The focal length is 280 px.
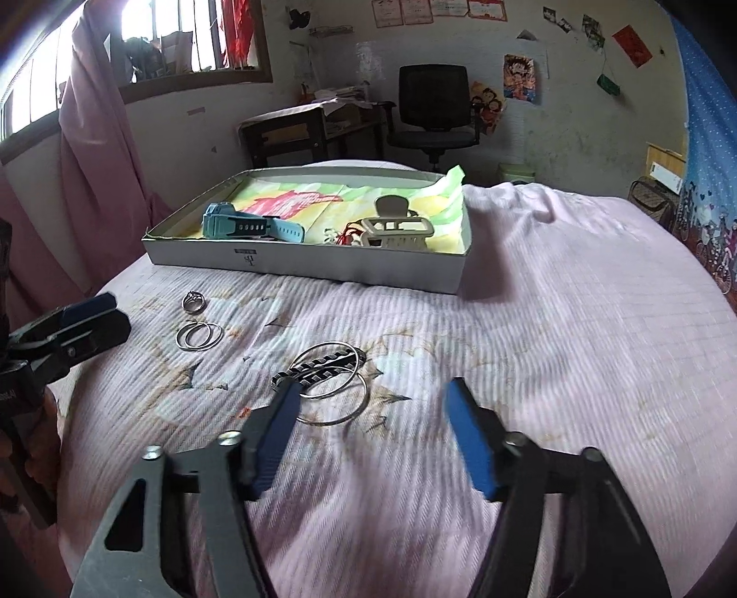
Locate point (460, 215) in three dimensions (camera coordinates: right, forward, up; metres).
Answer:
(0.096, 0.280, 0.102)

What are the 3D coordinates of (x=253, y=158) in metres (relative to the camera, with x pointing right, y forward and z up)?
(-0.513, 1.034, 0.668)

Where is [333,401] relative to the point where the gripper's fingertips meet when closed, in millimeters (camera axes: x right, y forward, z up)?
(-20, 13, -11)

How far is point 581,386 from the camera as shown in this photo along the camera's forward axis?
13.5 cm

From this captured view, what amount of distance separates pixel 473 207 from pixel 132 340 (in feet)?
1.43

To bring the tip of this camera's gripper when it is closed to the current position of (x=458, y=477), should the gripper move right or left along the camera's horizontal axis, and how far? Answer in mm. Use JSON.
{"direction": "right", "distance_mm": 37}

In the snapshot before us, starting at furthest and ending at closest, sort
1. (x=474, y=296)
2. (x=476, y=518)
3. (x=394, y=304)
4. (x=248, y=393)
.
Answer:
(x=474, y=296) > (x=394, y=304) > (x=248, y=393) > (x=476, y=518)

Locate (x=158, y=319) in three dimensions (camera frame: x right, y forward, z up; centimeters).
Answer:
(-17.1, 18.1, -0.8)

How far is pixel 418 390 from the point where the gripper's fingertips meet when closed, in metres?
0.03

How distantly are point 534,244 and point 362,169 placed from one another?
0.27 m

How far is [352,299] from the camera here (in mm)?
205

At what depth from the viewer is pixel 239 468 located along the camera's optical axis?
0.06 metres

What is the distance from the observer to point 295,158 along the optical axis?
130.0cm

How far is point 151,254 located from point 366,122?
1.57 meters

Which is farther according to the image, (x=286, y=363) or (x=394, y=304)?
(x=394, y=304)

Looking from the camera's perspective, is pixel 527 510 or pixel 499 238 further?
pixel 499 238

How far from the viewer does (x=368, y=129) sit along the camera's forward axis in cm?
176.3

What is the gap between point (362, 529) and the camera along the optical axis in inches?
3.46

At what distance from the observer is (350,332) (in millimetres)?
183

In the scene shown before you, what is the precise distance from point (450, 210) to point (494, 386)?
0.744 feet

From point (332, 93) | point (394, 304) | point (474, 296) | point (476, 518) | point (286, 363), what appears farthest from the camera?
point (332, 93)

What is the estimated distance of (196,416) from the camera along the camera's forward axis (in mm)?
119

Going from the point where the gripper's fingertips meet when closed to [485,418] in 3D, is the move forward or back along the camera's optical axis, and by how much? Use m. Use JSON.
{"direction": "back", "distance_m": 0.047}

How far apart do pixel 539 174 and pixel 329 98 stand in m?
1.58

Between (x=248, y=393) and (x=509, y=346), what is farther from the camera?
(x=509, y=346)

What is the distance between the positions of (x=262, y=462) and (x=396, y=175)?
41.4cm

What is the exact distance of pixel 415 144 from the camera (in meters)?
1.36
